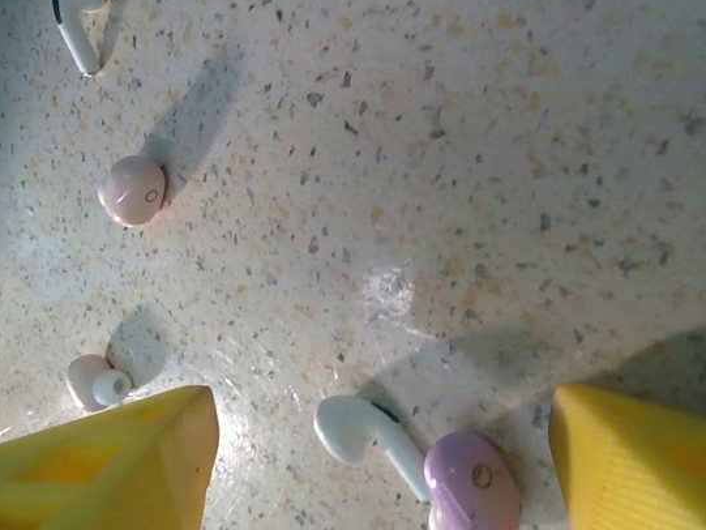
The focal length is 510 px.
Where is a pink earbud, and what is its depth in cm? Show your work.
Location: (132, 191)
Opposite edges: (114, 220), (154, 162)
Size in pixels = sqrt((154 - 114)^2 + (220 - 162)^2) = 70 px
Actual size: about 2.0 cm
Depth = focal length * actual size / size in pixels = 510 * 2.0 / 70 = 14.6 cm
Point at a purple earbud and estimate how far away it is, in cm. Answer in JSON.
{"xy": [474, 481], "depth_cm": 9.9}
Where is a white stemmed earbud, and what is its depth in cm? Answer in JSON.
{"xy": [363, 430], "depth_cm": 11.6}
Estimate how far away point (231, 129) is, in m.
0.132
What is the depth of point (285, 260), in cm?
12.9
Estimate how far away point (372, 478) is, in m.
0.124
